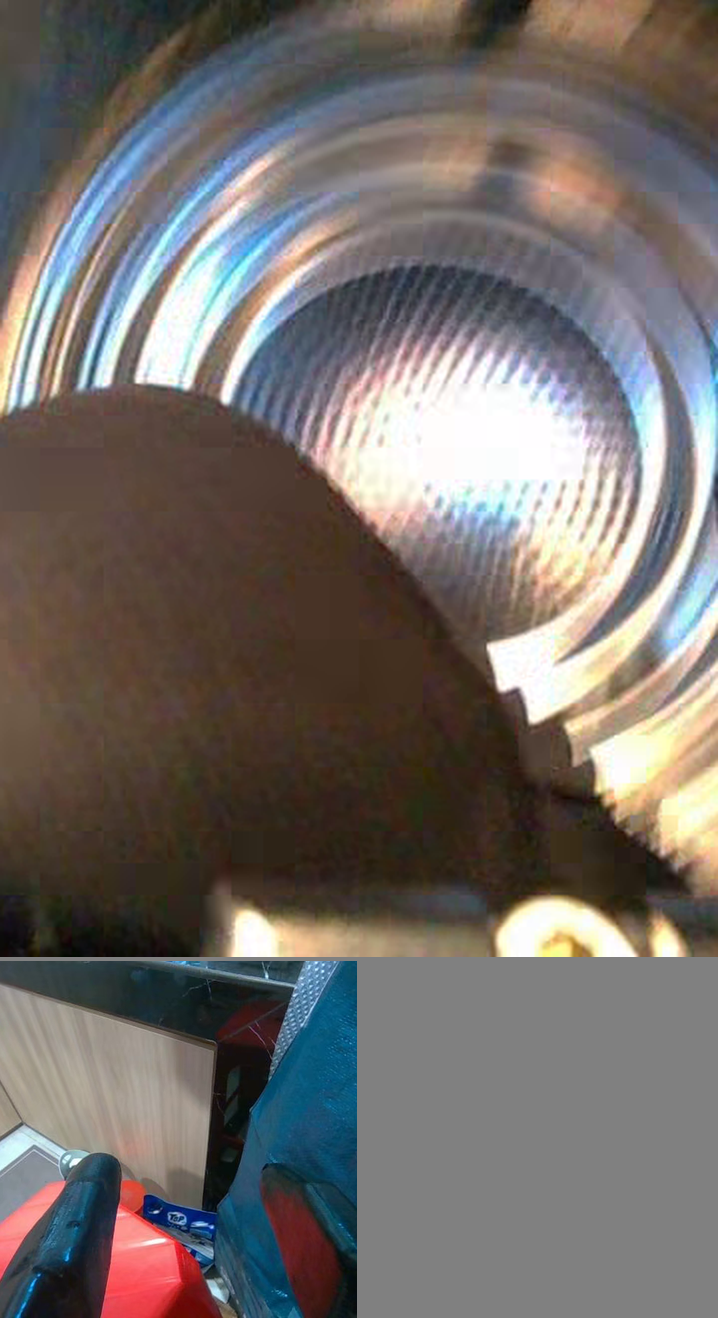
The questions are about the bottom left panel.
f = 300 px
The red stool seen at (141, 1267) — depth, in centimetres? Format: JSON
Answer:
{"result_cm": 32.8}
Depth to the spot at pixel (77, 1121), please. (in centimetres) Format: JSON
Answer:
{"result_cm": 89.9}
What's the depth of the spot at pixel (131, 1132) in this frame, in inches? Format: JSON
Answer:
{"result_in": 29.8}
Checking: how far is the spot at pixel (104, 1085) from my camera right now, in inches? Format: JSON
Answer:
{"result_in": 26.9}
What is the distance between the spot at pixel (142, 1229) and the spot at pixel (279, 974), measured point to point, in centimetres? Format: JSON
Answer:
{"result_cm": 32.8}
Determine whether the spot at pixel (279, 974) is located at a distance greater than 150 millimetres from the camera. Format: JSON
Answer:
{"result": true}
